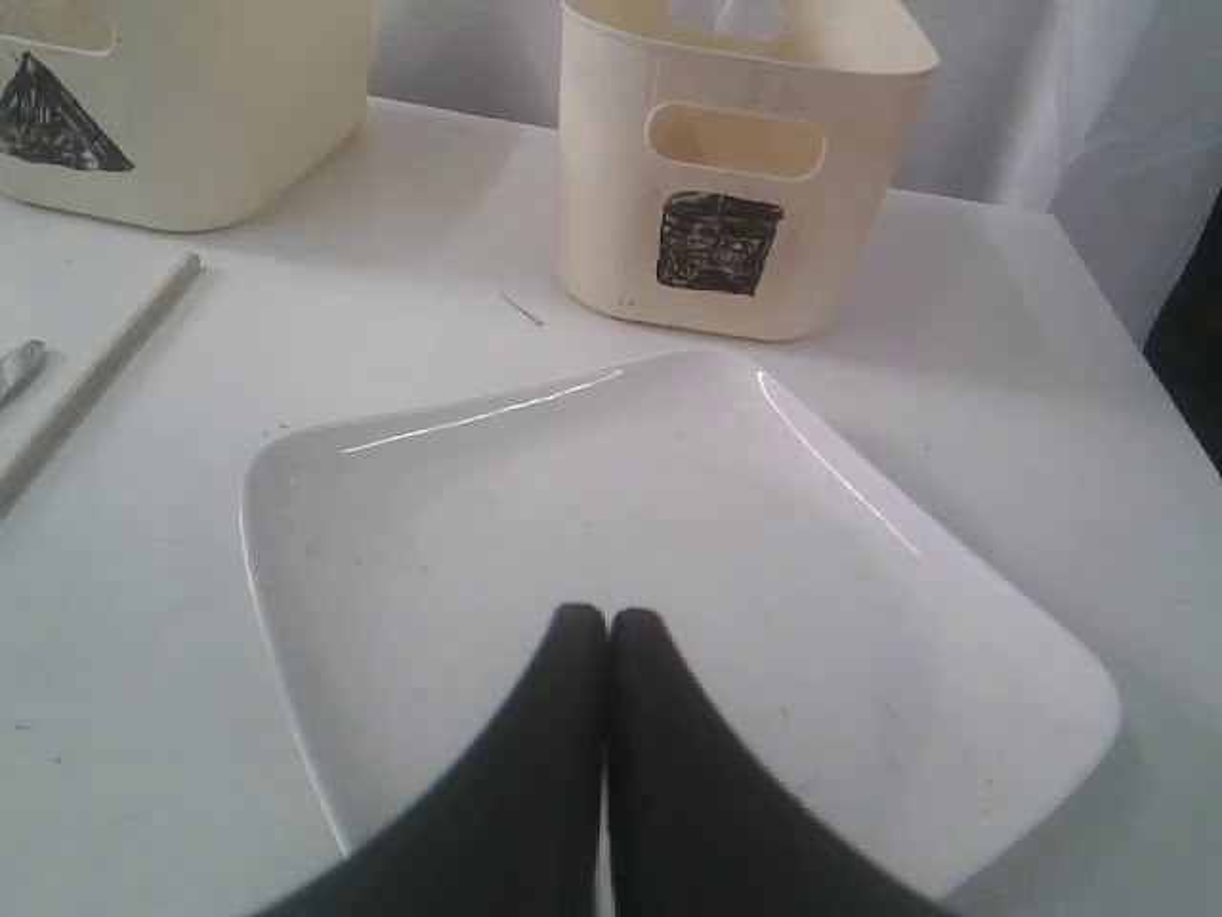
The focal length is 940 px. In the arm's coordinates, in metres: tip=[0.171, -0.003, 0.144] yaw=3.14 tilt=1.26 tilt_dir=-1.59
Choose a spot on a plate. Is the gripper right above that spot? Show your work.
Plate: at (766, 518)
Where the gripper would land: below the picture
Gap right in the picture: about 0.075 m
Gap up in the picture: about 0.197 m
Picture right, in the arm's axes = (cos(yaw), sin(yaw)) = (cos(3.14), sin(3.14)) = (-1.000, 0.002)
Picture up, in the arm's axes = (-sin(yaw), cos(yaw)) = (-0.002, -1.000)
Move = gap right * picture right + gap up * picture up = 0.075 * (-1.000, 0.002) + 0.197 * (-0.002, -1.000) = (-0.075, -0.197) m
Goal = tip + move = (0.171, -0.003) + (-0.075, -0.197) = (0.096, -0.200) m
Distance to move = sqrt((-0.075)^2 + (-0.197)^2) = 0.211 m
Lined up (within 0.02 m)? 0.211 >= 0.02, so no
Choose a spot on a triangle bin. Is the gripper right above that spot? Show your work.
Triangle bin: at (172, 96)
Where the gripper would land: below the picture
Gap right in the picture: about -0.197 m
Gap up in the picture: about 0.363 m
Picture right, in the arm's axes = (cos(yaw), sin(yaw)) = (cos(3.14), sin(3.14)) = (-1.000, 0.002)
Picture up, in the arm's axes = (-sin(yaw), cos(yaw)) = (-0.002, -1.000)
Move = gap right * picture right + gap up * picture up = -0.197 * (-1.000, 0.002) + 0.363 * (-0.002, -1.000) = (0.196, -0.363) m
Goal = tip + move = (0.171, -0.003) + (0.196, -0.363) = (0.367, -0.366) m
Distance to move = sqrt(0.196^2 + (-0.363)^2) = 0.413 m
Lined up (within 0.02 m)? 0.413 >= 0.02, so no
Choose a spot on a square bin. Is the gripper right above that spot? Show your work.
Square bin: at (737, 174)
Where the gripper would land: below the picture
Gap right in the picture: about 0.058 m
Gap up in the picture: about 0.297 m
Picture right, in the arm's axes = (cos(yaw), sin(yaw)) = (cos(3.14), sin(3.14)) = (-1.000, 0.002)
Picture up, in the arm's axes = (-sin(yaw), cos(yaw)) = (-0.002, -1.000)
Move = gap right * picture right + gap up * picture up = 0.058 * (-1.000, 0.002) + 0.297 * (-0.002, -1.000) = (-0.059, -0.297) m
Goal = tip + move = (0.171, -0.003) + (-0.059, -0.297) = (0.112, -0.300) m
Distance to move = sqrt((-0.059)^2 + (-0.297)^2) = 0.303 m
Lined up (within 0.02 m)? 0.303 >= 0.02, so no
